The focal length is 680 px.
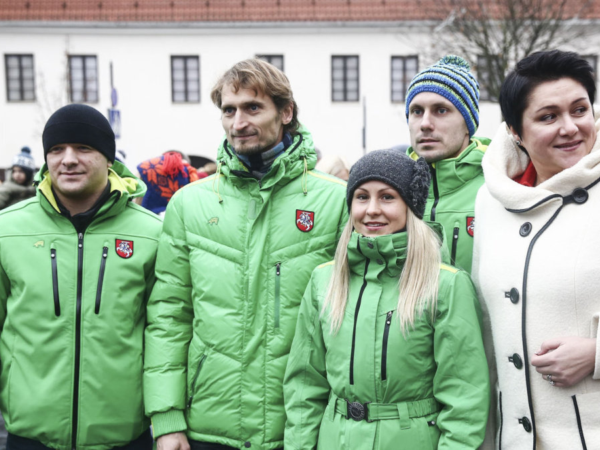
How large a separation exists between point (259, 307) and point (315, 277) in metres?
0.30

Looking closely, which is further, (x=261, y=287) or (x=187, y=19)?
(x=187, y=19)

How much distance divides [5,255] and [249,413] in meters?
1.27

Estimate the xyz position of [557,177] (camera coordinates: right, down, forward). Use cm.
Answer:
(88, -16, 229)

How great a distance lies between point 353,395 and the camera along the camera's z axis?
2.56 m

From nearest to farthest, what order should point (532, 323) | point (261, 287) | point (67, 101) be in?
point (532, 323) < point (261, 287) < point (67, 101)

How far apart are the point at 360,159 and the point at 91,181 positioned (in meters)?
1.22

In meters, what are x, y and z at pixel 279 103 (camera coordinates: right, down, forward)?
(-0.09, -0.55, 3.09)

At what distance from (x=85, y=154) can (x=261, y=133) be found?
0.81 meters

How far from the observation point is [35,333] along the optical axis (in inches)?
118

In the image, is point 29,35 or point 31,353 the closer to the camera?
point 31,353

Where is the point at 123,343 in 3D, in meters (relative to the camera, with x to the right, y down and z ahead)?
(-0.78, 0.52, 3.05)

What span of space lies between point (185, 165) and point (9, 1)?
23.8m

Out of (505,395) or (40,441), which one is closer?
(505,395)

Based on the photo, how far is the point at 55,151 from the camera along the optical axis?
3116mm

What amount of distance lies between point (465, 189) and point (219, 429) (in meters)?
1.51

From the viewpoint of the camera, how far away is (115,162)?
3.43 metres

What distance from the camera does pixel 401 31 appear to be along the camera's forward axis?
83.7 feet

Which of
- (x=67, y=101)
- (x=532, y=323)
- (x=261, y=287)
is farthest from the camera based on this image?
(x=67, y=101)

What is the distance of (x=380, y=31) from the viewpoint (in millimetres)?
25655

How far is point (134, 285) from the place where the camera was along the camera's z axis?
3.11 m

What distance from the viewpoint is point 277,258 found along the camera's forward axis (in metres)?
2.91

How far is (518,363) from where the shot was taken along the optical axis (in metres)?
2.37
